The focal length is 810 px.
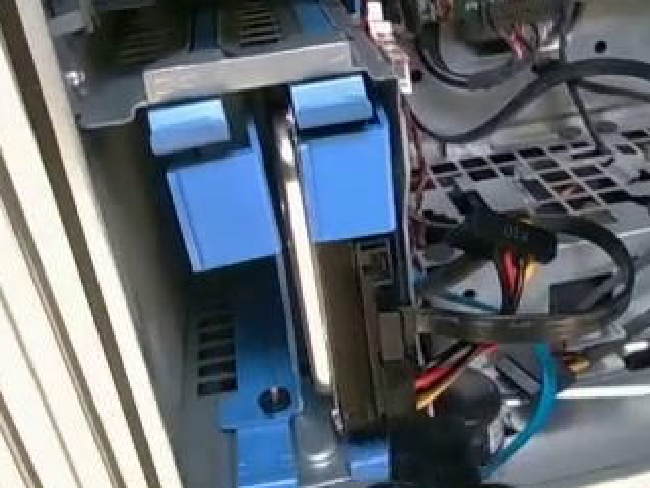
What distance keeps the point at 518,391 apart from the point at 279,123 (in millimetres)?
135

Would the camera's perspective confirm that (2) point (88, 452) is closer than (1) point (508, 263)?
No

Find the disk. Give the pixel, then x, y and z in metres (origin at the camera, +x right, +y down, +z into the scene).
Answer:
[326,265], at (0.000, 0.005, 0.201)

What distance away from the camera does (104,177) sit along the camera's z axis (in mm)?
176

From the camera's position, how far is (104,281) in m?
0.177

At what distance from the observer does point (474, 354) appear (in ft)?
0.699

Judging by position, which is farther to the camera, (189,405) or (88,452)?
(88,452)

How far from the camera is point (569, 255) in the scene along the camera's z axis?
273 millimetres

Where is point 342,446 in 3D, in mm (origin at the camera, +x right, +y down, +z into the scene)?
(5, 57, 229)

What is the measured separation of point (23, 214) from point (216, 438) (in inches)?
6.47

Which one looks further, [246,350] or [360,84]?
[246,350]

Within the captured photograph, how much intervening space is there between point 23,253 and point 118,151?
0.197 metres

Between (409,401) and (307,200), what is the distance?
6.6 centimetres

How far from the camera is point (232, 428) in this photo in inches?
9.69

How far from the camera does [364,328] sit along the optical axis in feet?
0.696

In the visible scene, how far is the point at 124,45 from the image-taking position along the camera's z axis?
0.213 metres

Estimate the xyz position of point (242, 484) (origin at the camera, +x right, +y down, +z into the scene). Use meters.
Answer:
(-0.023, 0.067, 0.226)

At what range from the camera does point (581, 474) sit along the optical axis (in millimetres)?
235
